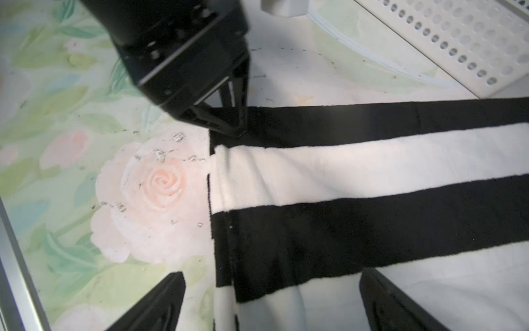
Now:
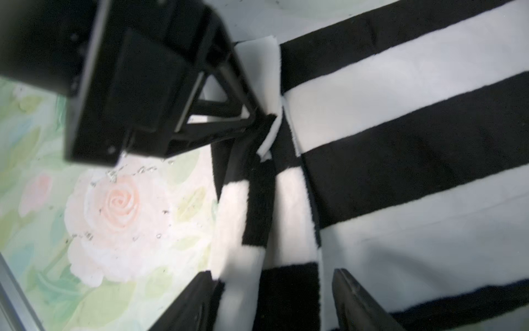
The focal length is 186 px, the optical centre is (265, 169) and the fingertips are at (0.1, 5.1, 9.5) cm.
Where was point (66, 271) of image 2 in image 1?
[85, 239]
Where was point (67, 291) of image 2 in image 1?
[81, 261]
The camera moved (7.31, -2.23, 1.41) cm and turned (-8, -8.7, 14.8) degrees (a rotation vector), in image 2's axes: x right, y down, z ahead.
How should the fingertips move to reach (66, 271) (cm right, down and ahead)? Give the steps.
Same point in image 1: (85, 239)
Lens distortion: small
With the camera's turn undone = (85, 239) rotated by (8, 8.7, -14.8) degrees = (156, 238)
Parallax in x = 156 − 66 = 90 px
Pixels from centre = 156 − 265 = -109 px
Depth = (focal length × move right − pixels from centre × move ahead) ÷ parallax = (186 × 7.31 − (-109) × 1.41) ÷ 90 = (1359.66 − (-153.69)) ÷ 90 = 1513.35 ÷ 90 = 16.8 cm
Right of the camera ≈ -18.1 cm
Down from the camera ≈ 8.6 cm
From the fingertips = (right, down, depth) − fingertips = (-18.1, 8.6, 16.8) − (0.1, 5.1, 9.5) = (-18.2, 3.5, 7.3) cm
Between the fingers? no
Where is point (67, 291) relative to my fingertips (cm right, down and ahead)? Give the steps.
Same point in image 1: (81, 261)
Lens distortion: small
With the camera's turn undone = (81, 261) rotated by (8, 8.7, -14.8) degrees = (159, 255)
Parallax in x = 159 − 67 = 92 px
Pixels from centre = 159 − 265 = -106 px
Depth = (focal length × move right − pixels from centre × move ahead) ÷ parallax = (186 × 7.31 − (-106) × 1.41) ÷ 92 = (1359.66 − (-149.46)) ÷ 92 = 1509.12 ÷ 92 = 16.4 cm
Right of the camera ≈ -17.6 cm
Down from the camera ≈ 10.0 cm
From the fingertips = (right, down, depth) − fingertips = (-17.6, 10.0, 16.4) − (0.1, 5.1, 9.5) = (-17.7, 4.9, 6.9) cm
Between the fingers? no
